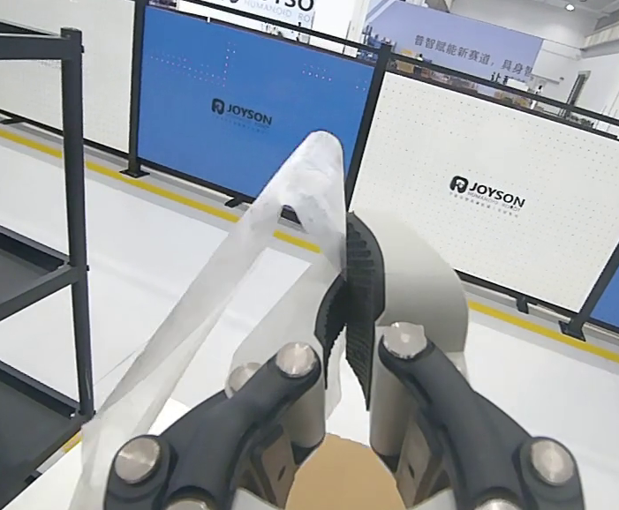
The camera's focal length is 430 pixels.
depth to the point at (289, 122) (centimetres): 237.1
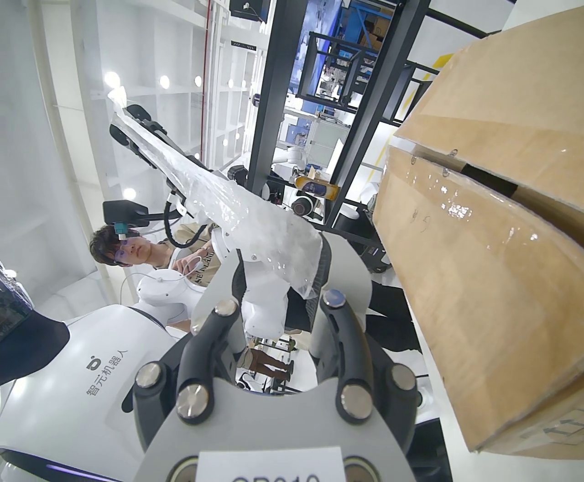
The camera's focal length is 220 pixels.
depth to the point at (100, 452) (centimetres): 29.5
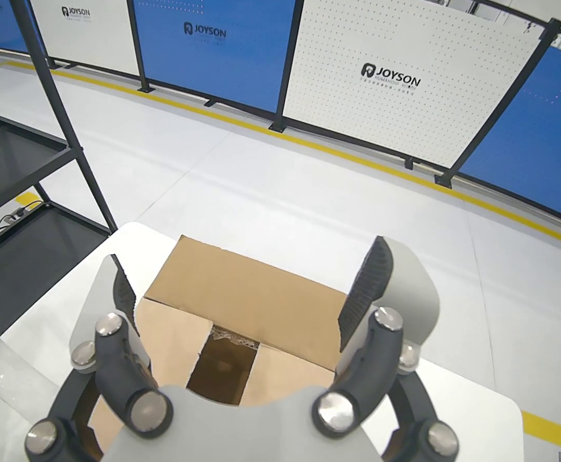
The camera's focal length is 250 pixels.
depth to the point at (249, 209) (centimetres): 153.0
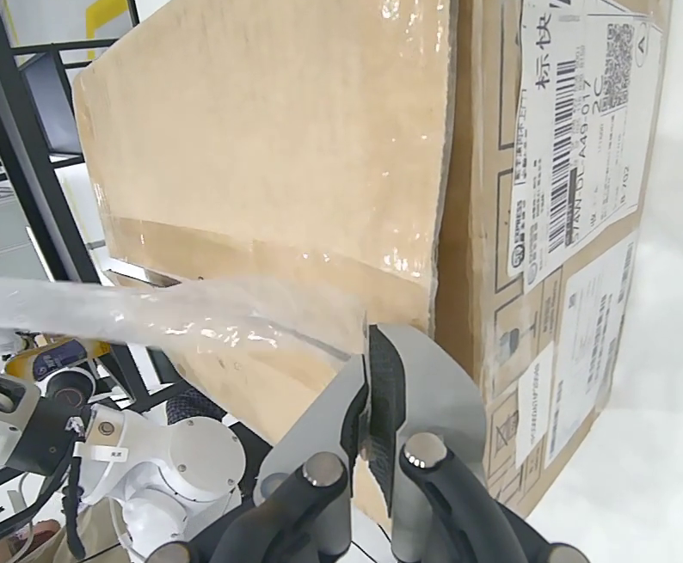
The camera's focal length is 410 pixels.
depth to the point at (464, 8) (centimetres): 9.0
